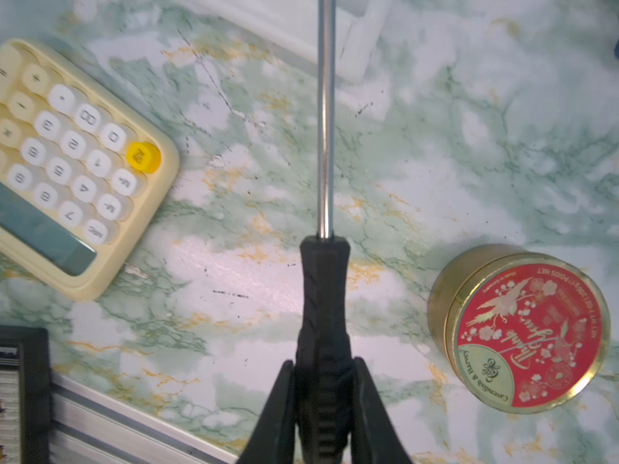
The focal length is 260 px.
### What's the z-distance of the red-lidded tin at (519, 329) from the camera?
approximately 161 mm

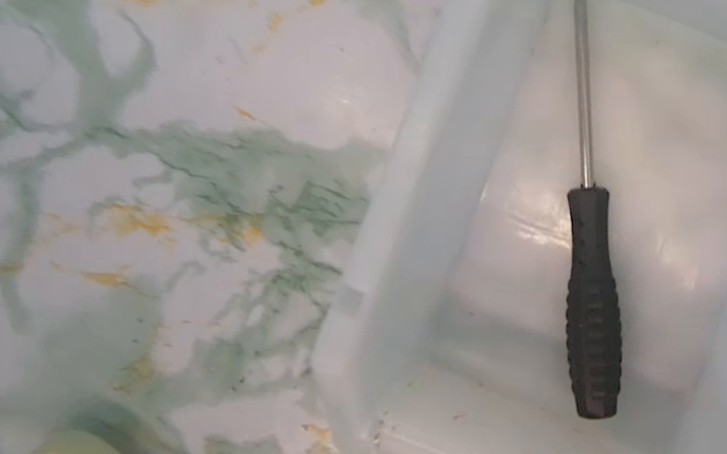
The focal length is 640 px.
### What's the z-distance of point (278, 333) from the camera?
approximately 272 mm

